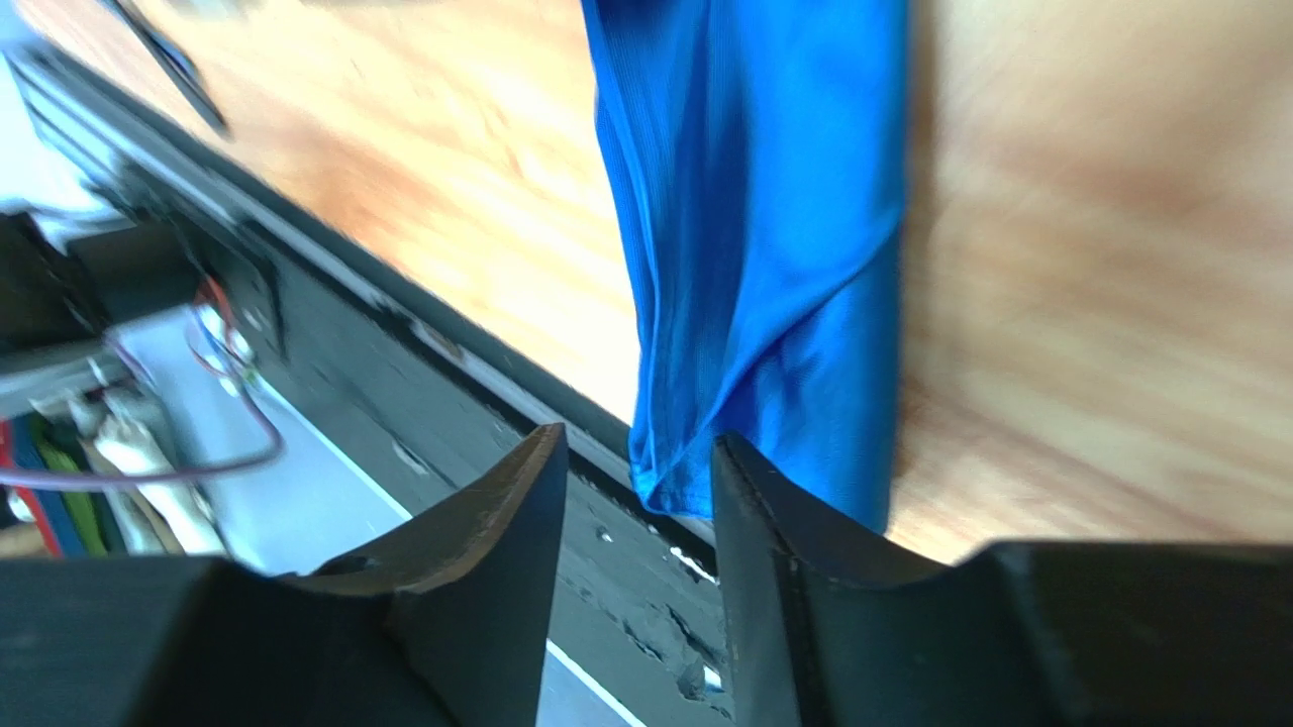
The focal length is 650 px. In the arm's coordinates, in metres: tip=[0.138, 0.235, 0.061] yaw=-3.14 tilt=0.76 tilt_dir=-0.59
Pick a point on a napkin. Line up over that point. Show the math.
Napkin: at (759, 227)
Spot straight below the gripper: (719, 375)
Error right in the picture ~ 0.004 m
Error up in the picture ~ 0.039 m
Picture right, in the arm's axes = (cos(yaw), sin(yaw)) = (cos(-3.14), sin(-3.14)) = (-1.000, -0.002)
Picture up, in the arm's axes = (-sin(yaw), cos(yaw)) = (0.002, -1.000)
Move = error right * picture right + error up * picture up = 0.004 * (-1.000, -0.002) + 0.039 * (0.002, -1.000) = (-0.004, -0.039) m
Target = tip + move = (0.138, 0.235) + (-0.004, -0.039) = (0.134, 0.196) m
Length of the move = sqrt((-0.004)**2 + (-0.039)**2) = 0.039 m
Lined up before the move (within 0.02 m)? 0.039 >= 0.02, so no
